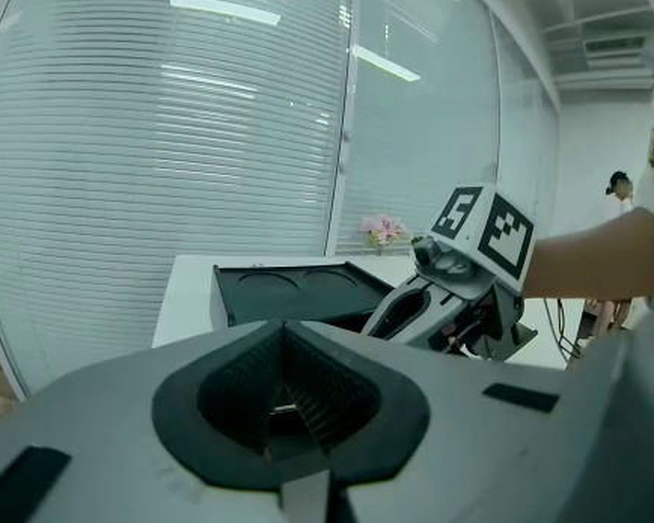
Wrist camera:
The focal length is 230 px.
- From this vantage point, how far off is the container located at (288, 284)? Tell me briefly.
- Roughly 32.7 cm from the viewpoint.
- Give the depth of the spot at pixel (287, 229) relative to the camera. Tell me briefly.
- Approximately 62.6 cm.
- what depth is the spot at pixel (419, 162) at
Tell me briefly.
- Around 79.5 cm.
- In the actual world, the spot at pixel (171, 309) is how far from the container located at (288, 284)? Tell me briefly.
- About 18.5 cm.
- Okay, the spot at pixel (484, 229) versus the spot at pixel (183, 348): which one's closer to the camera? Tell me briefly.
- The spot at pixel (183, 348) sits closer.
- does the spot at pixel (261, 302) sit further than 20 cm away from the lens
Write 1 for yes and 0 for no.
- 1
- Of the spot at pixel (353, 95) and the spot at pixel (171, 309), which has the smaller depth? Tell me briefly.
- The spot at pixel (171, 309), I think.
